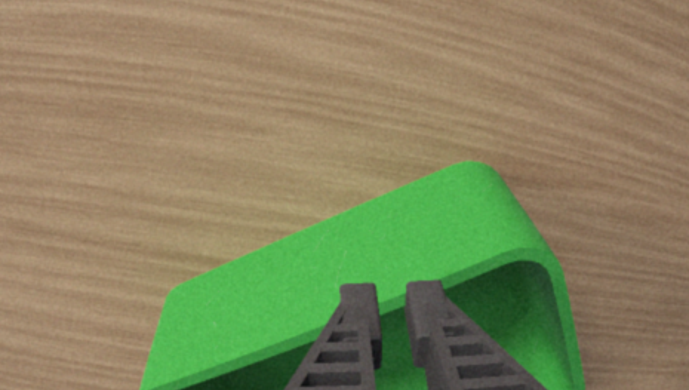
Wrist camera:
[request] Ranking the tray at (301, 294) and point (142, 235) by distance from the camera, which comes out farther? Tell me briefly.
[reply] Point (142, 235) is farther.
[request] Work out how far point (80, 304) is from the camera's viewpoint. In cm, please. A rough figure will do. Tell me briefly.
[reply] 18 centimetres.
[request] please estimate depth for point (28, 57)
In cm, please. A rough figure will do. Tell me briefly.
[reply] It's about 14 centimetres away.
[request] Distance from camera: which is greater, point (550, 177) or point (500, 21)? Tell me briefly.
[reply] Point (550, 177) is deeper.
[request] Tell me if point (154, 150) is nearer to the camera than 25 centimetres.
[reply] Yes
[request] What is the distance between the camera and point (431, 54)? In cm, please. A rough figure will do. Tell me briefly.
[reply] I'd estimate 15 centimetres.
